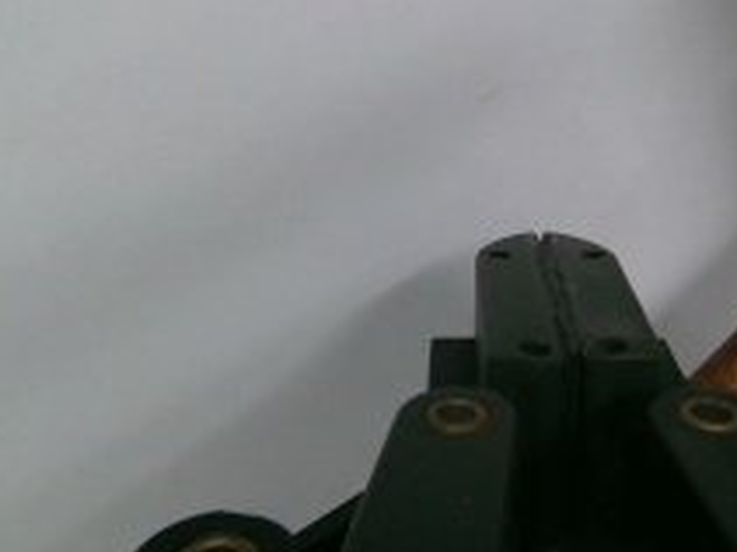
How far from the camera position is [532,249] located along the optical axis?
0.323 feet

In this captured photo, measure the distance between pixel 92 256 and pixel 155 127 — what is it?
2.3cm

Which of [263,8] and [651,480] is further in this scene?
[263,8]

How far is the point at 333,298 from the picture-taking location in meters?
0.116

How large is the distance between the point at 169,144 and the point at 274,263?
0.084ft

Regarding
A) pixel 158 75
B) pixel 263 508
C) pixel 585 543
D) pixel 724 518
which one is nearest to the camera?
pixel 724 518

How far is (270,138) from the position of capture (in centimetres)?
12.5

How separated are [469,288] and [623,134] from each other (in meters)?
0.039

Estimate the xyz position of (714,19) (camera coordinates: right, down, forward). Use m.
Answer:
(0.063, -0.047, 0.132)

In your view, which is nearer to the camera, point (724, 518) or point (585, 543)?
point (724, 518)

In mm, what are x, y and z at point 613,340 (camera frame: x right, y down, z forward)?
(26, 7, 77)

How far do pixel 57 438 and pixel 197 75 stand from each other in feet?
0.195

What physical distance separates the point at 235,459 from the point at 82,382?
2.4cm

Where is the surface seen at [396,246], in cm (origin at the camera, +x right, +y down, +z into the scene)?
(0.5, -0.5, 11.9)

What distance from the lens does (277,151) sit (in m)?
0.124

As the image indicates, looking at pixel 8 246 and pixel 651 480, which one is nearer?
pixel 651 480

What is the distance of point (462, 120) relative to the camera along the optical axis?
126 mm

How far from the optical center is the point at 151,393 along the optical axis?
0.369 ft

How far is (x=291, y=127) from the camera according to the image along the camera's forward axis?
0.126 metres

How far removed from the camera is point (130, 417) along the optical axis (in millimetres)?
112

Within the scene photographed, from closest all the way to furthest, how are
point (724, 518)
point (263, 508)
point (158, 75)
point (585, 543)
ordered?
point (724, 518) < point (585, 543) < point (263, 508) < point (158, 75)

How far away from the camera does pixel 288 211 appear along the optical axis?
0.397 ft

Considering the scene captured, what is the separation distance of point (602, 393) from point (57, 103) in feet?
0.318
